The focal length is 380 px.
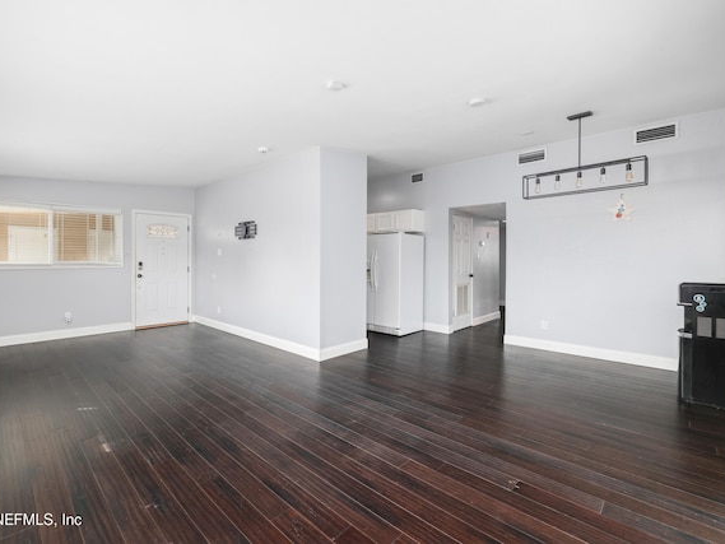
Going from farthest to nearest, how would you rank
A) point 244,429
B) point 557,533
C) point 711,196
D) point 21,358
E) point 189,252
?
point 189,252 > point 21,358 > point 711,196 > point 244,429 > point 557,533

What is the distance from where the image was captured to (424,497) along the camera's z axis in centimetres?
216

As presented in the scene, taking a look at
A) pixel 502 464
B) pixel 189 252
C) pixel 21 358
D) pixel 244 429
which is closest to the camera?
pixel 502 464

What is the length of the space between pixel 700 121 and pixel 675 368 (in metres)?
2.70

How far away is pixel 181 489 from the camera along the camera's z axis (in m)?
2.20

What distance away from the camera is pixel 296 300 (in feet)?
17.2

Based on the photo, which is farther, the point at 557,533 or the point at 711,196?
the point at 711,196

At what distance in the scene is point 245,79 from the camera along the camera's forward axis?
3.00 m

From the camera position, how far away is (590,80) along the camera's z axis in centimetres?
320

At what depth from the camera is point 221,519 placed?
196 centimetres

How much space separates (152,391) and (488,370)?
3.67m

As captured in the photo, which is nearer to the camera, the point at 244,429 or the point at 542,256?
the point at 244,429

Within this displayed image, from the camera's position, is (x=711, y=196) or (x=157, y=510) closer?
(x=157, y=510)

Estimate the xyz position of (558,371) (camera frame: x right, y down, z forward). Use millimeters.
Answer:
(2236, 1136, 4429)

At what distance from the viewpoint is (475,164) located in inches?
234

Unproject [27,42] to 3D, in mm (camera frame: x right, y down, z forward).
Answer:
(-2163, -1479, 2382)

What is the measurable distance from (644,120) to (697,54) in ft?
5.44

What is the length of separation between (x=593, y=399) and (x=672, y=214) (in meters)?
2.38

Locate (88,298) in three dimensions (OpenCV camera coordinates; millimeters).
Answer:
(-4820, 470, 6526)

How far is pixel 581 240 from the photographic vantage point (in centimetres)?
500

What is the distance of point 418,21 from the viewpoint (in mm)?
2307

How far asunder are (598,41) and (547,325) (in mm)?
3702

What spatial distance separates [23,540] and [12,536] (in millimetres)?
81
